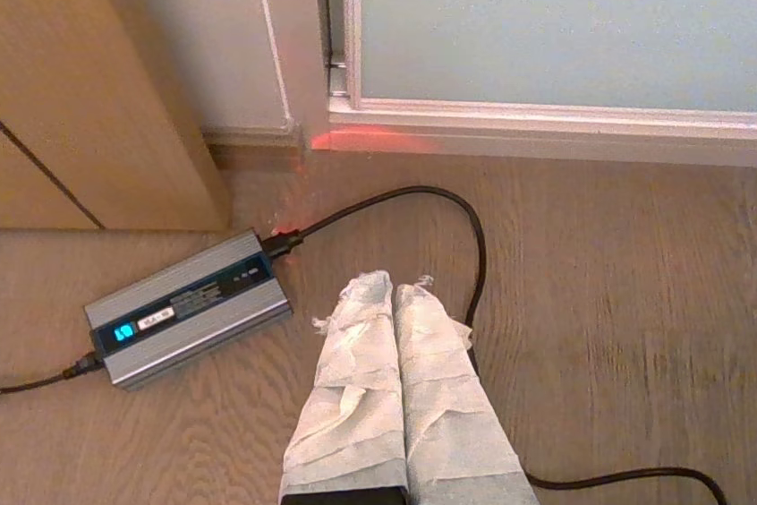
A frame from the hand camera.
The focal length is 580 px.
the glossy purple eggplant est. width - Not found
